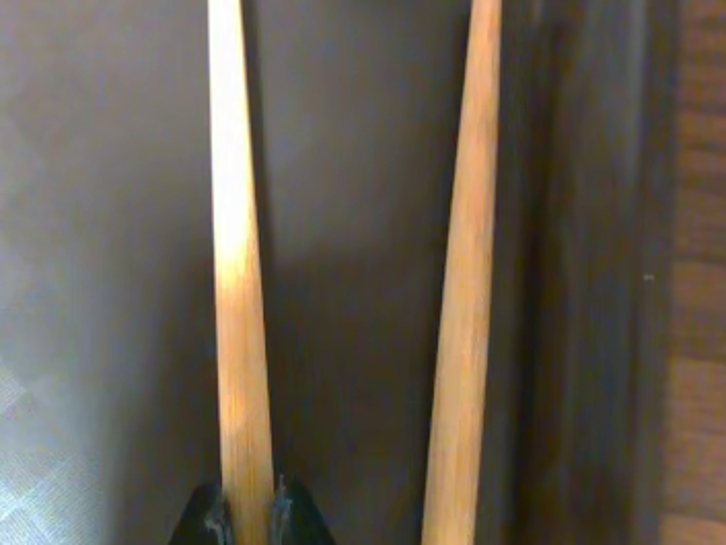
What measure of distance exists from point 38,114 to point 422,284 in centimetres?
6.7

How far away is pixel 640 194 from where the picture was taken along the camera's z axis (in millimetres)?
108

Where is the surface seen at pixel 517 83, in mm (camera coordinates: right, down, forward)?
(24, -30, 111)

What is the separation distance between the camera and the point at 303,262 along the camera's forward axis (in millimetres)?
104

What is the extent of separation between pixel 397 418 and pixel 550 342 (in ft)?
0.084

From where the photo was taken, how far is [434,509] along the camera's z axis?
10.2cm

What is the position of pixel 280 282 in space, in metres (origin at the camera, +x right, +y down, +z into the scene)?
(-0.013, 0.002, 0.104)

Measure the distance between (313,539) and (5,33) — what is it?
0.298ft

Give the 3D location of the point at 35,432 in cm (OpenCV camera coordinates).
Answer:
(-5.1, 2.5, 9.6)

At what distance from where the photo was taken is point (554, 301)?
0.107 metres

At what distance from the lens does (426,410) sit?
0.105 metres

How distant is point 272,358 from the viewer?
0.336 feet

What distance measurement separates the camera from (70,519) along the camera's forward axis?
0.096m

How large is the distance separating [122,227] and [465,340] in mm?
56

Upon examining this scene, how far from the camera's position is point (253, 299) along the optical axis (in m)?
0.102

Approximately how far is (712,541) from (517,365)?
41 mm

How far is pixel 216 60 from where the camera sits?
4.14 inches

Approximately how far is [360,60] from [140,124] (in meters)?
0.036
